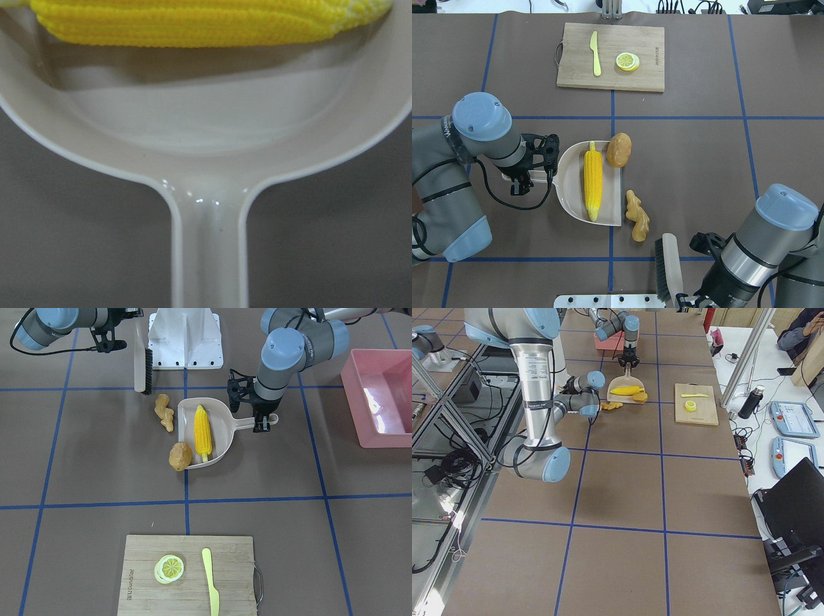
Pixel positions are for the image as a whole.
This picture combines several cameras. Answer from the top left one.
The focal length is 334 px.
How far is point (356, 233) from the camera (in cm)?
21.2
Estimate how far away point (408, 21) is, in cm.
16.5
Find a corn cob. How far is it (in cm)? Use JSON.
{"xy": [182, 9], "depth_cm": 14.9}
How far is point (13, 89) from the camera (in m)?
0.150
